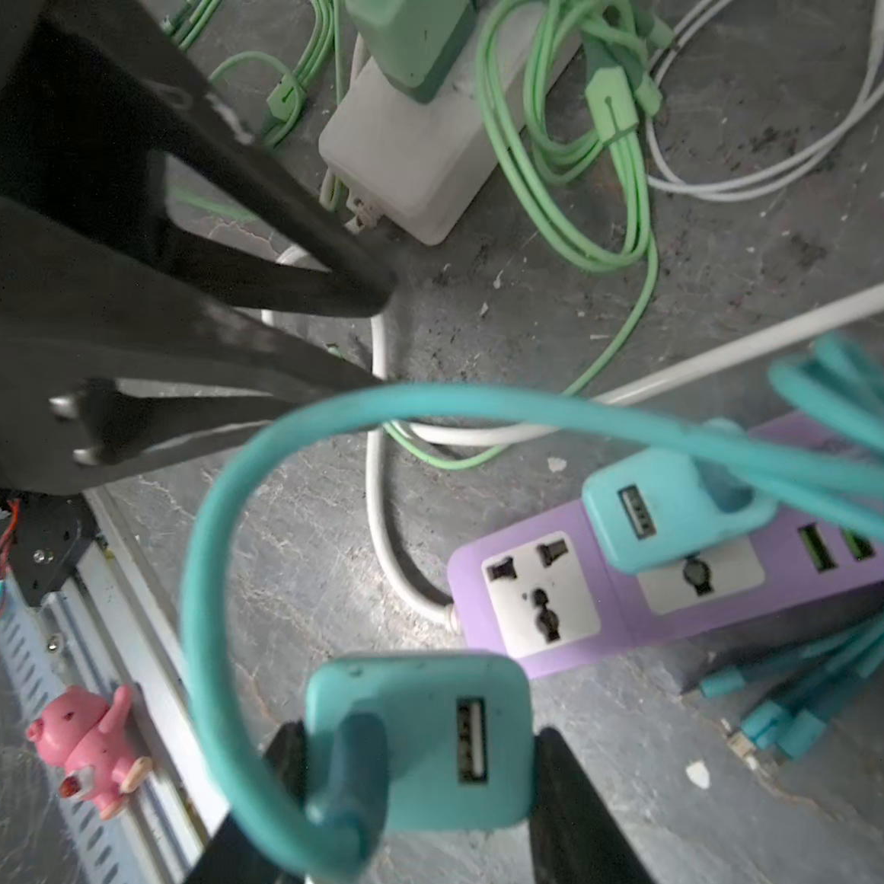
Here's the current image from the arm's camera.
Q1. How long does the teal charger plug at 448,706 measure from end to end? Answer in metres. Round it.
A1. About 0.04 m

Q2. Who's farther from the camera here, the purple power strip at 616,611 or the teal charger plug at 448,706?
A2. The purple power strip

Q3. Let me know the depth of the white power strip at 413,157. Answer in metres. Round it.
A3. About 0.23 m

